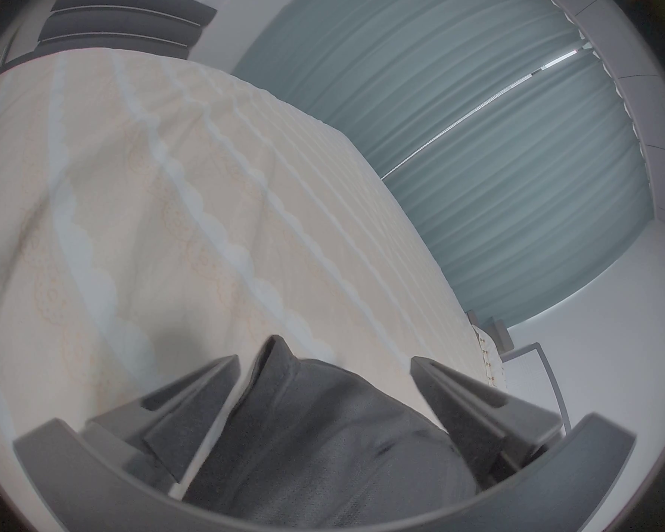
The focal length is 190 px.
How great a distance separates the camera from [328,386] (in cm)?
10.5

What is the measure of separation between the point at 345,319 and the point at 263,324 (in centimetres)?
7.8

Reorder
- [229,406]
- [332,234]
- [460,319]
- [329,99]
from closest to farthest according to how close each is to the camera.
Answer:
[229,406] < [332,234] < [460,319] < [329,99]

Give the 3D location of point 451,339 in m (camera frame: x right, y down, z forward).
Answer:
(0.324, 0.197, 0.455)

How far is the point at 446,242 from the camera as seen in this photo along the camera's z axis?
4.166 feet

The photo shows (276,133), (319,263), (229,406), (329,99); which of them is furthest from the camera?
(329,99)

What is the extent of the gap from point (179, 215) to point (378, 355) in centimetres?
19.3

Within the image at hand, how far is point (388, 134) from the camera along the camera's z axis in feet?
3.578

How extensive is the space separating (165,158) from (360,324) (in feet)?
0.678

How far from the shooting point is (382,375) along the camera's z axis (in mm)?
161

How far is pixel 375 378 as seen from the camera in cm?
15.2

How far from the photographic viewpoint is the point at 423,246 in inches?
35.02

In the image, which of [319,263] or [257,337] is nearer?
[257,337]

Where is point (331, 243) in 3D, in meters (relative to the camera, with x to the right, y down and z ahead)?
(-0.001, -0.025, 0.208)

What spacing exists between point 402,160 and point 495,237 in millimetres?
845

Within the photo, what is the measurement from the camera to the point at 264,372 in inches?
3.37

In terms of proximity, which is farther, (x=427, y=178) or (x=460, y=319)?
(x=427, y=178)

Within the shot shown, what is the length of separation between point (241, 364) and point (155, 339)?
42 mm

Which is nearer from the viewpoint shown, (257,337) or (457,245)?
(257,337)

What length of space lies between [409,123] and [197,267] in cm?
141.3

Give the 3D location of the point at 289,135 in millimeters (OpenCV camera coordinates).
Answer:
(-73, -227, 290)

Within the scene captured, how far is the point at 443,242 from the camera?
1.278 meters

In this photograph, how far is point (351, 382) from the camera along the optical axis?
0.119 m
